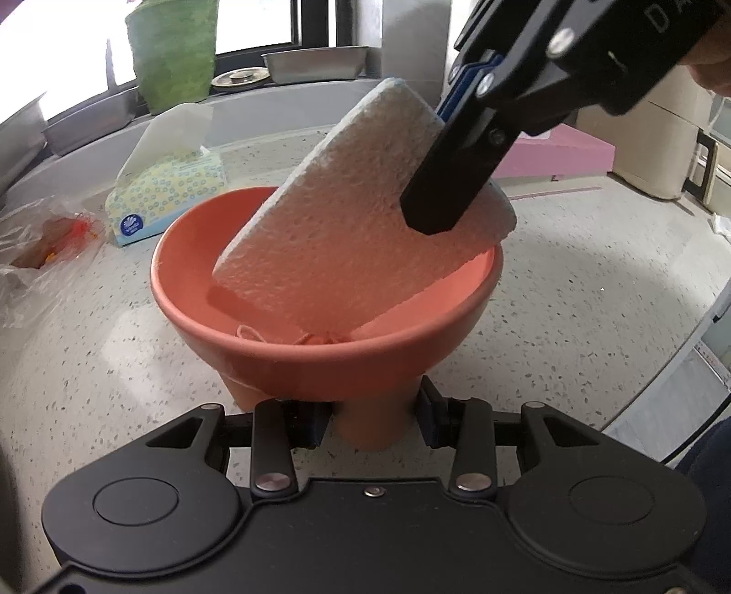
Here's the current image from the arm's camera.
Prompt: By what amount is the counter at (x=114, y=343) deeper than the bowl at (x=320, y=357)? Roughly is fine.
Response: roughly 0.11 metres

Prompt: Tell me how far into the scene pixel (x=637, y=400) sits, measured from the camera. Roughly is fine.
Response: roughly 0.15 metres

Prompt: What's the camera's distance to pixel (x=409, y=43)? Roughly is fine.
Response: roughly 0.35 metres

